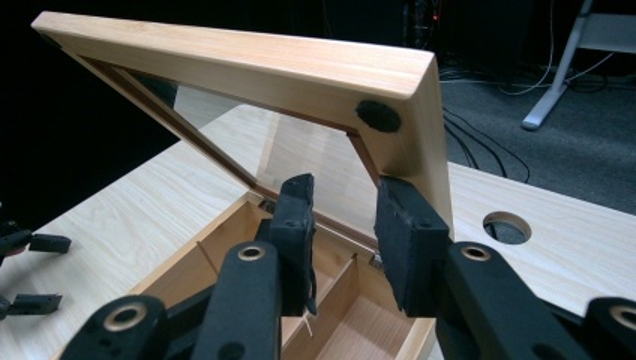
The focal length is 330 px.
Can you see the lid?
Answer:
yes
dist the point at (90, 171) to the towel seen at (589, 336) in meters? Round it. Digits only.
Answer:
not visible
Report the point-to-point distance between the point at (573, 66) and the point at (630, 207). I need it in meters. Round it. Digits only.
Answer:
1.00
